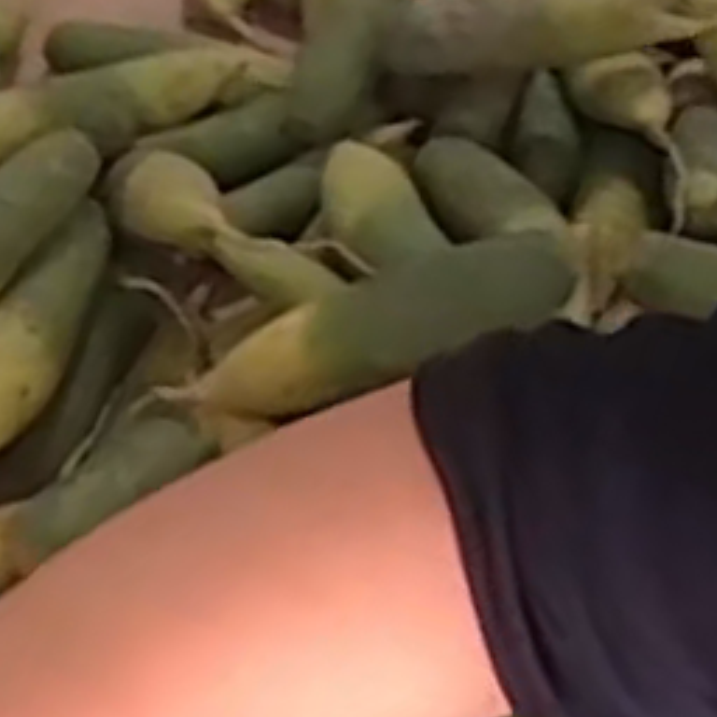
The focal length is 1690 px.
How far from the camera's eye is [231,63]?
1183 mm

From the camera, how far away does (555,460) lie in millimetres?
347

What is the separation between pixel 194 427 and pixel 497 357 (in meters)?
0.570

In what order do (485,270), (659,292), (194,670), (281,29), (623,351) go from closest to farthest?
1. (194,670)
2. (623,351)
3. (485,270)
4. (659,292)
5. (281,29)

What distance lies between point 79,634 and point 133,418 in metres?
0.642

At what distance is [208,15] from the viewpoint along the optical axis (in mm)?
1307

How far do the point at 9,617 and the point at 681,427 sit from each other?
13.2cm

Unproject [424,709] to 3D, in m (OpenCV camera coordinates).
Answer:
(0.013, 0.072, 0.357)

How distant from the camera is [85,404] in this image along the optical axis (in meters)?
1.068

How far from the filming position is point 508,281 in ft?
2.950

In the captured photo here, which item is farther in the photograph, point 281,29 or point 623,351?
point 281,29

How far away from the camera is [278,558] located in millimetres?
335

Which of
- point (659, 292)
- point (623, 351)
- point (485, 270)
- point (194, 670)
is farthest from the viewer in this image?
point (659, 292)

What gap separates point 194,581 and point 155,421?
62.4 cm

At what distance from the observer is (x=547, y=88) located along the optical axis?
118.5 cm

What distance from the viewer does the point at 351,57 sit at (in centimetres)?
120.4

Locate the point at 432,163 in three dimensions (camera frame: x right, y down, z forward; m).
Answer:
(0.049, -0.128, 1.109)

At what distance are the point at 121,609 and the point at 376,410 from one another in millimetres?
71

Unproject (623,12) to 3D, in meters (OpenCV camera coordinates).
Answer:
(0.176, -0.229, 1.117)

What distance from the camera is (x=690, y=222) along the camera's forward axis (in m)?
1.095

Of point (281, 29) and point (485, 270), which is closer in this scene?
point (485, 270)

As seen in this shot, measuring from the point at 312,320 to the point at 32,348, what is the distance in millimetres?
163
